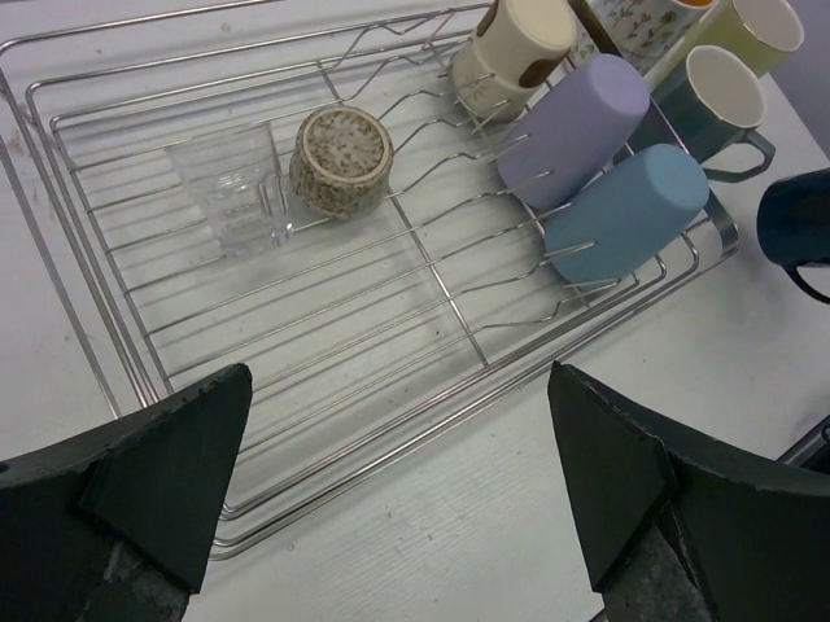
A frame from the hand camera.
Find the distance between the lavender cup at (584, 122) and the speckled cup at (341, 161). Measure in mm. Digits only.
167
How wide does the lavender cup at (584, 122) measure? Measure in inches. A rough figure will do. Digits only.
3
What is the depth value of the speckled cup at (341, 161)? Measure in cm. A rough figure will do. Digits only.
33
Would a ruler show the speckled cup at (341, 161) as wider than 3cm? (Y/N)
Y
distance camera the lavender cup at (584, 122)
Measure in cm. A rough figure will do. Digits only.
34
